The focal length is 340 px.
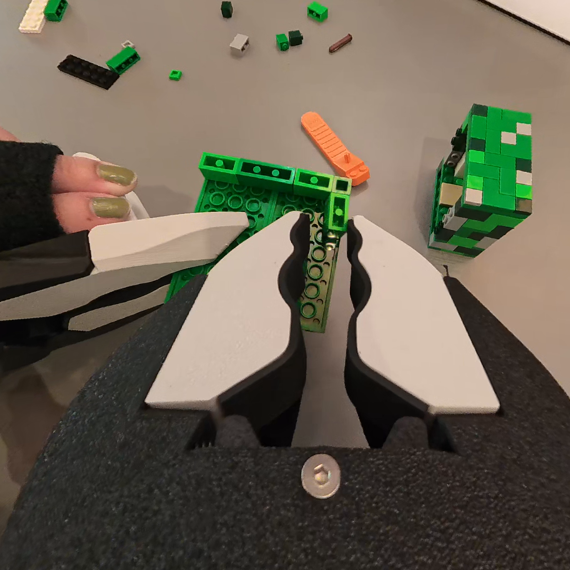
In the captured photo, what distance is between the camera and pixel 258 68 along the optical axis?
0.263 m

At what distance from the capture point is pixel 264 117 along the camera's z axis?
0.251 metres

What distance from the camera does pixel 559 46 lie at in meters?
0.241

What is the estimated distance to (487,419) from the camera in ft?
0.198

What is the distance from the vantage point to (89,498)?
0.191 ft

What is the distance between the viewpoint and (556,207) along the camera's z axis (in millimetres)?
209

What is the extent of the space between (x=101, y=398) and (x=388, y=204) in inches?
7.97

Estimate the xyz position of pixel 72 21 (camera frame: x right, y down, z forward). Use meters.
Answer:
(-0.184, -0.235, 0.294)

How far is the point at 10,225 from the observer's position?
4.63 inches

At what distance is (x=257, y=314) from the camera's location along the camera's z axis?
0.084 metres

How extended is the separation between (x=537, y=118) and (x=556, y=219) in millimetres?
88

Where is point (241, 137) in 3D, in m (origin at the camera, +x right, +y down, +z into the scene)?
(-0.031, -0.114, 0.248)

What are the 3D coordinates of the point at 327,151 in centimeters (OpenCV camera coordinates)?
(3.2, -9.9, 23.1)

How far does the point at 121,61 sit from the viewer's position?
0.874ft

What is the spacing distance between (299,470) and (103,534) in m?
0.026

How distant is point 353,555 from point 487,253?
0.699ft
